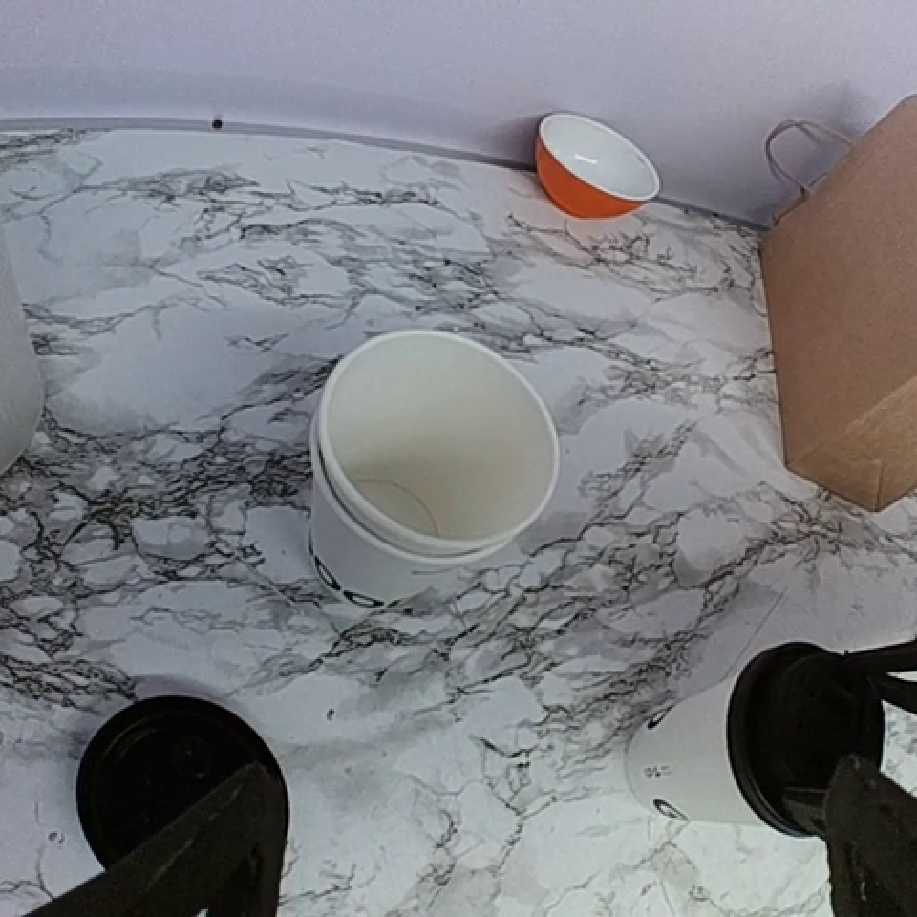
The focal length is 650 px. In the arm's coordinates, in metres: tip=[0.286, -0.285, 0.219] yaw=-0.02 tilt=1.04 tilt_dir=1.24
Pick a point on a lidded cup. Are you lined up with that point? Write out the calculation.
Lidded cup: pixel (690, 761)
Where the gripper would land, going straight down: (343, 804)
Error right in the image ≈ 0.140 m
Error up in the image ≈ 0.021 m
Image right, in the arm's axes = (cos(yaw), sin(yaw)) = (cos(-0.02), sin(-0.02)) = (1.000, -0.020)
Image up, in the arm's axes = (-sin(yaw), cos(yaw)) = (0.020, 1.000)
Move = error right × image right + error up × image up = 0.140 × (1.000, -0.020) + 0.021 × (0.020, 1.000) = (0.140, 0.018) m
Target = tip + move = (0.286, -0.285) + (0.140, 0.018) = (0.426, -0.267) m
Length of the move = √(0.140² + 0.018²) = 0.141 m
Lined up (within 0.02 m)? 0.141 ≥ 0.02, so no
